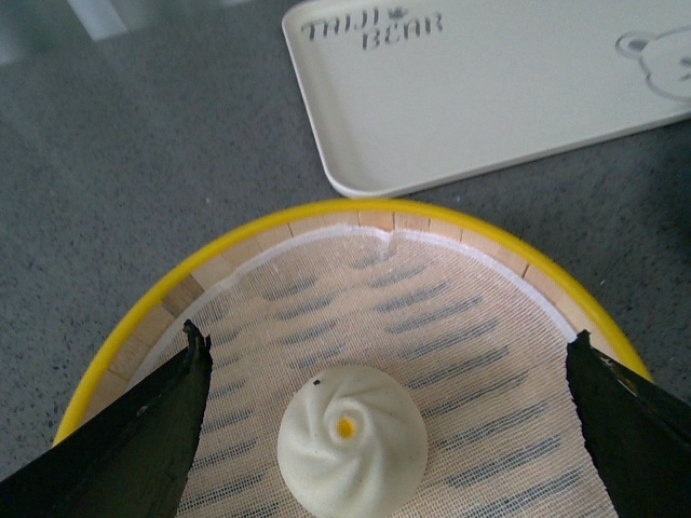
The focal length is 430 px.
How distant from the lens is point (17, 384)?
24.9 centimetres

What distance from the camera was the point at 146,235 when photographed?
0.984 ft

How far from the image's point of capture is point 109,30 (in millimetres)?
469

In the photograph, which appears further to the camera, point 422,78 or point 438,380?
point 422,78

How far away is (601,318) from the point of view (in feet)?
0.514

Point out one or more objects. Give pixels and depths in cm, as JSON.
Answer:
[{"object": "cream tray", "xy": [507, 97], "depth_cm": 33.4}, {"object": "yellow-rimmed wooden steamer basket", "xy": [163, 313], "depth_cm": 19.7}, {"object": "white pleated bun", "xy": [348, 438], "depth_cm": 14.7}]

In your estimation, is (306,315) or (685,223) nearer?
(306,315)

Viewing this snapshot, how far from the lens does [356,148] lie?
0.318 m

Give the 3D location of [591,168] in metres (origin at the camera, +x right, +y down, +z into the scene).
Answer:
(0.163, -0.064, 0.283)

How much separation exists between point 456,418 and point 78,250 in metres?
0.276

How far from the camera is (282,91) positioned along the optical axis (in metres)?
0.382

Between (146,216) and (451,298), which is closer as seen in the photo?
(451,298)

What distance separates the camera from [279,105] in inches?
14.53

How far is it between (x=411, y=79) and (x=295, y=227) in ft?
0.749

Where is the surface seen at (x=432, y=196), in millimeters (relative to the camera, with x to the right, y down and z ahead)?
(57, -45, 283)

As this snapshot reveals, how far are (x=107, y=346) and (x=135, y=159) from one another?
22.9cm

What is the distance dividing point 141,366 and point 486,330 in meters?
0.156

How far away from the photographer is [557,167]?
0.287m
